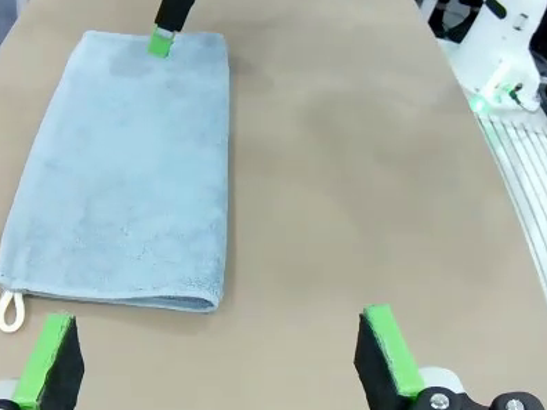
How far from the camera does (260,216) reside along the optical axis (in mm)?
437

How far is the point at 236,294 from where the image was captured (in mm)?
383

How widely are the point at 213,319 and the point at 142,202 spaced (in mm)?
120

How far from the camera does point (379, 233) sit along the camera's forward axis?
1.499 ft

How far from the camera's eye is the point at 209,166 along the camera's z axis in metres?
0.46

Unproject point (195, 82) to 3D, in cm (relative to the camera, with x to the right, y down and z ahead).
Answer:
(-8.3, -13.3, 52.6)

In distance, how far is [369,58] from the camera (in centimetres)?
64.7

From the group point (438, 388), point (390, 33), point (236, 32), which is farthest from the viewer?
point (390, 33)

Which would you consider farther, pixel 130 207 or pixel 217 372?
pixel 130 207

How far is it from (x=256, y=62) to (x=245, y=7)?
13.2cm

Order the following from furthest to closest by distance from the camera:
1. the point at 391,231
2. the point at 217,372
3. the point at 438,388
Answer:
the point at 391,231 → the point at 217,372 → the point at 438,388

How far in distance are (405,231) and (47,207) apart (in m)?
0.32

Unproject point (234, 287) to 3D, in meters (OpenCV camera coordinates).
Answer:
(-0.030, 0.065, 0.387)

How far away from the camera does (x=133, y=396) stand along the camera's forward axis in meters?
0.31

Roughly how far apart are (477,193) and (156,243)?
34.9cm

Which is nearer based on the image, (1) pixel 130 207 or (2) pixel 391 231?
(1) pixel 130 207

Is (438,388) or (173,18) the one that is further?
(173,18)

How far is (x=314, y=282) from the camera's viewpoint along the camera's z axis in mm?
407

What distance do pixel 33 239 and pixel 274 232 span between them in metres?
0.20

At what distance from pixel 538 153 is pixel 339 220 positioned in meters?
0.62

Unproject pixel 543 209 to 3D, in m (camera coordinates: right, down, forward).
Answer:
(0.461, 0.010, 0.771)

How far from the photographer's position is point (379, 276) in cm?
42.5

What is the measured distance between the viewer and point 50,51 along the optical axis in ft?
1.68
